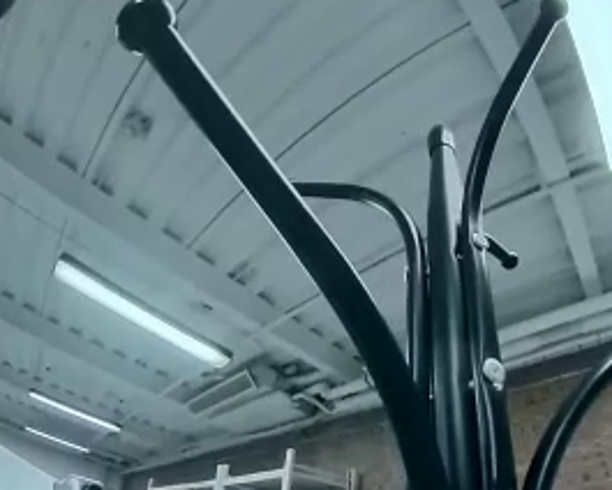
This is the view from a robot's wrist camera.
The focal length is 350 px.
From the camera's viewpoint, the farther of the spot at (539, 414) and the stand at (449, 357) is the spot at (539, 414).
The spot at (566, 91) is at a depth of 1.2 metres.
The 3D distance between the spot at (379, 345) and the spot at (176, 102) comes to 1.8 metres.
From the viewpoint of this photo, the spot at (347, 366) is 2.7 metres away.
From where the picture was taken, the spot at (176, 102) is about 1.7 metres away.
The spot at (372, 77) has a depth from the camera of 1.4 metres.
